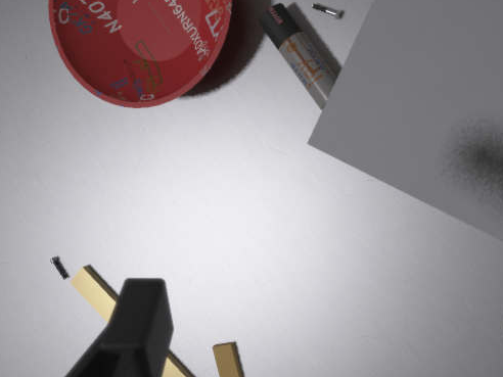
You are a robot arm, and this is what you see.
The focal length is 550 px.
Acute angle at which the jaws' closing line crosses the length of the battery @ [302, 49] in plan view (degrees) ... 54
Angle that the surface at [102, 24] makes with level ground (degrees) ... 37
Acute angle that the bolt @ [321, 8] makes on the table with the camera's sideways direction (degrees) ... 22
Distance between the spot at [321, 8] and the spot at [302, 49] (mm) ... 30
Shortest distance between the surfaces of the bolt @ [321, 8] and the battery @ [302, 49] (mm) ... 13
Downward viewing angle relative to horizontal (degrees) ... 69
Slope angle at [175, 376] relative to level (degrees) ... 1
